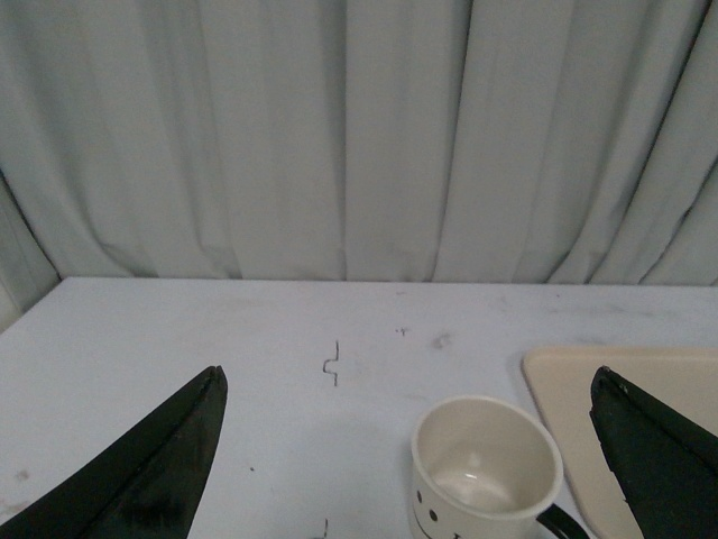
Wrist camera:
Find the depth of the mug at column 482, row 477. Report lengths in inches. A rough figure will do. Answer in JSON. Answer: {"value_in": 14}
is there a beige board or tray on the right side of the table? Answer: Yes, partly in view
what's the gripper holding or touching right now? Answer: Nothing, the jaws are open and empty.
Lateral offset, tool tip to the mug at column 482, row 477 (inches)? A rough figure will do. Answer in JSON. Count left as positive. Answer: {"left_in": -4}
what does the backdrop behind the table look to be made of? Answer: Grey curtain fabric
